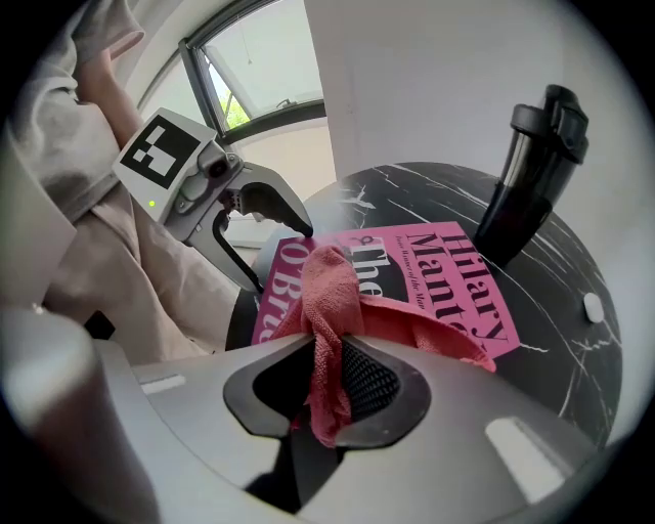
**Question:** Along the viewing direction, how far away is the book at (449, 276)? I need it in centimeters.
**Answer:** 12.9 centimeters

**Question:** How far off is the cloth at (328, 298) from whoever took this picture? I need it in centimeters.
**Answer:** 11.3 centimeters

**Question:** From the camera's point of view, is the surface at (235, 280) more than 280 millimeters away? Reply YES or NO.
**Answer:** NO

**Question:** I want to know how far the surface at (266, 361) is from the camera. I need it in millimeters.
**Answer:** 63 millimeters

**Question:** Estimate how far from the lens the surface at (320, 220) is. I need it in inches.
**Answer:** 10.5 inches

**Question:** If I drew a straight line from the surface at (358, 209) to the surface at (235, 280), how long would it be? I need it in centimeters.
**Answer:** 22.6 centimeters

